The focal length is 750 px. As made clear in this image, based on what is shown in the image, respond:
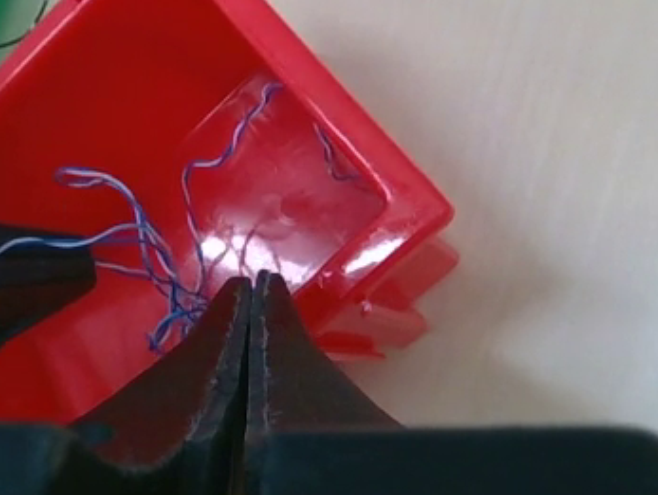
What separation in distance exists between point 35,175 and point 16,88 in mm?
36

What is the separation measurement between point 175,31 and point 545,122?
0.11 m

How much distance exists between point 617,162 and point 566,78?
29mm

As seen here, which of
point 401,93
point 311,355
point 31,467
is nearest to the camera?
point 31,467

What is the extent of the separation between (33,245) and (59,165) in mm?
50

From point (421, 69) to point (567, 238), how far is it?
6.9 centimetres

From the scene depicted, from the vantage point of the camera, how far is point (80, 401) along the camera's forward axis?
10.30 inches

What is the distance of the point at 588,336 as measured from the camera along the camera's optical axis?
206mm

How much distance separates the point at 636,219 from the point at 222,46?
13.1cm

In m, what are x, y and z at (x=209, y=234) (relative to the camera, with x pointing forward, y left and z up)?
(0.254, 0.041, 0.005)

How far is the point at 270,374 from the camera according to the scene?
9.3cm

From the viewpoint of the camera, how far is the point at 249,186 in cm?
25.1

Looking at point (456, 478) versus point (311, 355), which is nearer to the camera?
point (456, 478)

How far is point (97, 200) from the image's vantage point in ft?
0.82

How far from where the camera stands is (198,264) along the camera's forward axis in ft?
0.83

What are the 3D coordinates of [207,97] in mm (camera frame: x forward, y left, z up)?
(251, 42, 51)

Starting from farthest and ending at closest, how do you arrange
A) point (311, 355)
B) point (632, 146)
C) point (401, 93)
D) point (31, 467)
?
point (401, 93) → point (632, 146) → point (311, 355) → point (31, 467)

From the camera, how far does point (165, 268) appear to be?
0.836 feet

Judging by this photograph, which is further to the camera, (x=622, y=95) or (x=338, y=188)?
(x=338, y=188)

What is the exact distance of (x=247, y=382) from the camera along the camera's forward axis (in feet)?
0.31

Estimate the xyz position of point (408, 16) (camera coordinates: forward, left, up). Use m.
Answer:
(0.241, -0.026, 0.075)

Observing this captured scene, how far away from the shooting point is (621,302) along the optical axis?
0.20m

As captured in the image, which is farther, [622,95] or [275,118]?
[275,118]
